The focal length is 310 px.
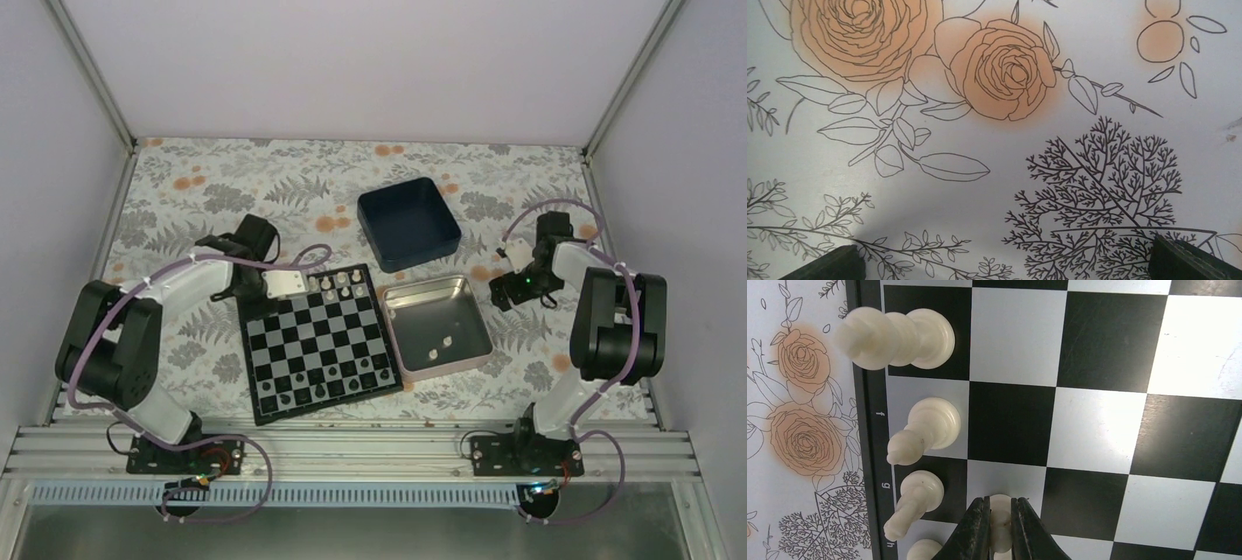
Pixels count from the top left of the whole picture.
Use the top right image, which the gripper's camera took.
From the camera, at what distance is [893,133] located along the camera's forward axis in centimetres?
9.0

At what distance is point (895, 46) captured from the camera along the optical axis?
86mm

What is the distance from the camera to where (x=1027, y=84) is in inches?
3.39

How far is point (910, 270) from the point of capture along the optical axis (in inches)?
3.83

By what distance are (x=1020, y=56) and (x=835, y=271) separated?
0.075 m

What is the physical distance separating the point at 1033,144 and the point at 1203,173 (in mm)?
51

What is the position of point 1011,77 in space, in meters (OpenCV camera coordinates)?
(0.005, -0.017, 0.086)

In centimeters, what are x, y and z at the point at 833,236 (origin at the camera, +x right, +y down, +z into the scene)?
(-5.0, 3.0, 9.7)

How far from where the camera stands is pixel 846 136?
0.091 m

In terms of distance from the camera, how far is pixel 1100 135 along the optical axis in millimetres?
87

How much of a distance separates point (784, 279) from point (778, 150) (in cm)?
3.9

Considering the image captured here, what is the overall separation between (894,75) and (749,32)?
0.040 metres

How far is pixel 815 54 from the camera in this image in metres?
0.087

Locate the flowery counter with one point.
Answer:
(1003, 68)

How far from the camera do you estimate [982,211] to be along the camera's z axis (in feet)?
0.305
